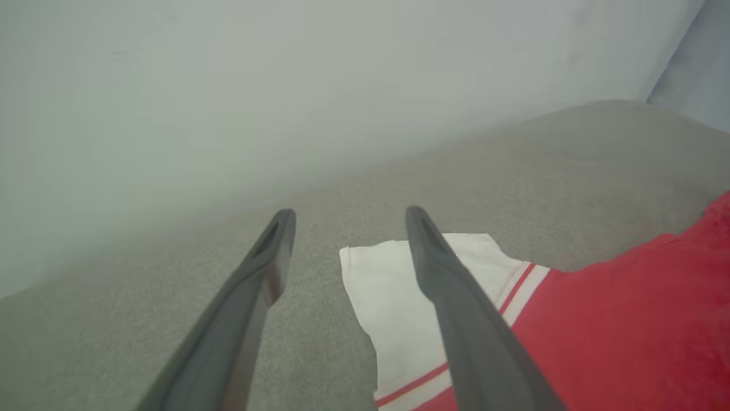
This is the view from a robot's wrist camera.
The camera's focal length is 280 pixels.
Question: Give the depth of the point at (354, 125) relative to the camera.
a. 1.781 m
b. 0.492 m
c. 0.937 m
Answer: b

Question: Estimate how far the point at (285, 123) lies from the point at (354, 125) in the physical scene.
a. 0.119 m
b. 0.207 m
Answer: a

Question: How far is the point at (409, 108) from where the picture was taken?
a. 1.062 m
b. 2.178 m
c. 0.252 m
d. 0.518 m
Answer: d

